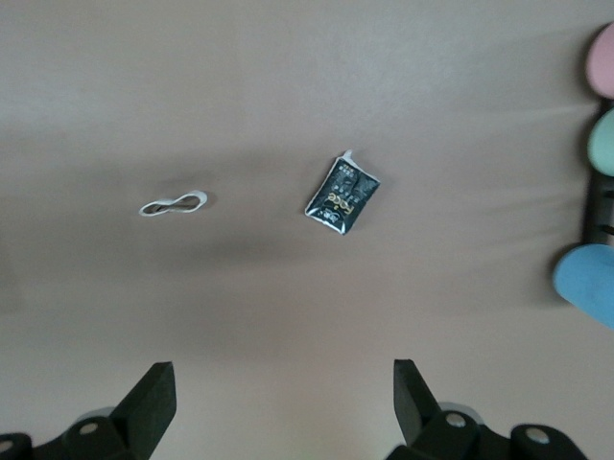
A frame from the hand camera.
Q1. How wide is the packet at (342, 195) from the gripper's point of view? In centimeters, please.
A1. 5.3cm.

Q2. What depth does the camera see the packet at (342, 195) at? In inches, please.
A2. 16.0in.

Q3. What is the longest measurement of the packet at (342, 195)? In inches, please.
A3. 2.9in.

